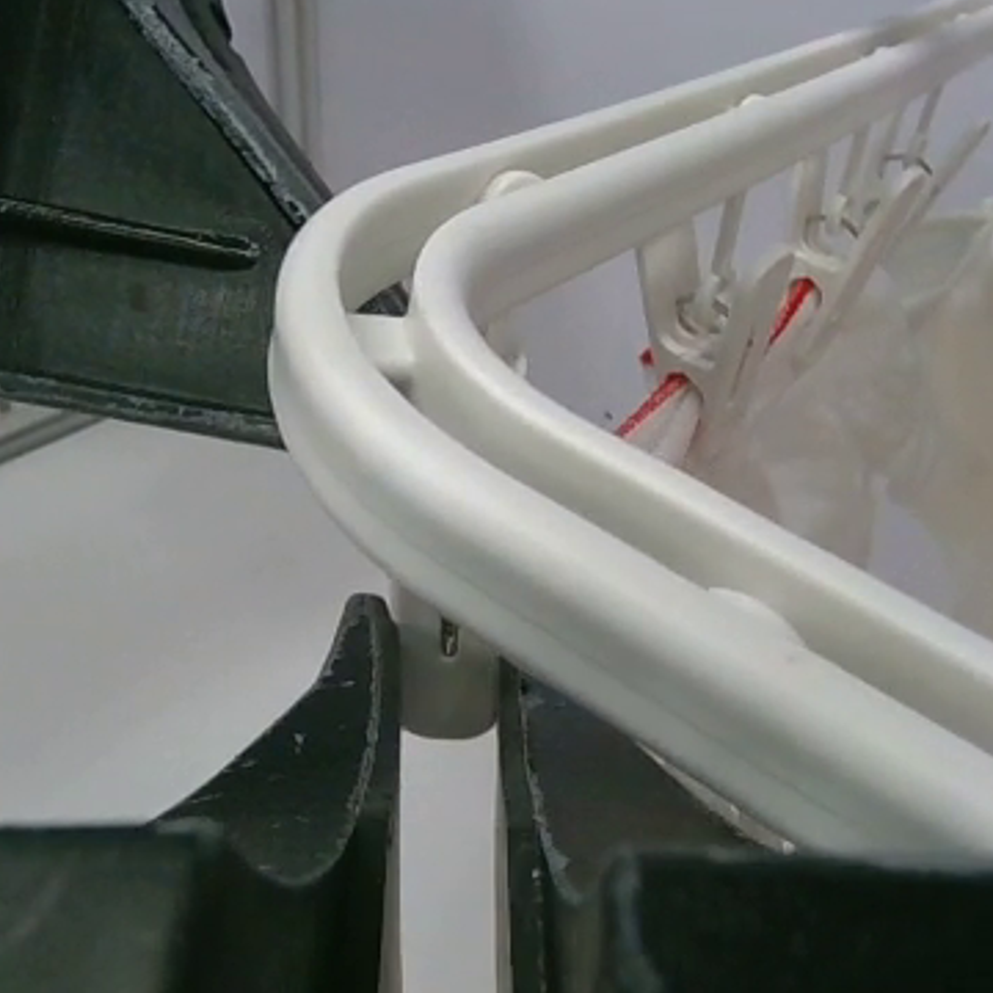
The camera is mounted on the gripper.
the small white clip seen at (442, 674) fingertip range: 2.3 cm
